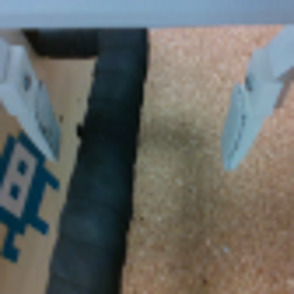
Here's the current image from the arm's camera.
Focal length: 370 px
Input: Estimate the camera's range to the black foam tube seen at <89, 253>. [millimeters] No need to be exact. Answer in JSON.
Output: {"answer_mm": 143}
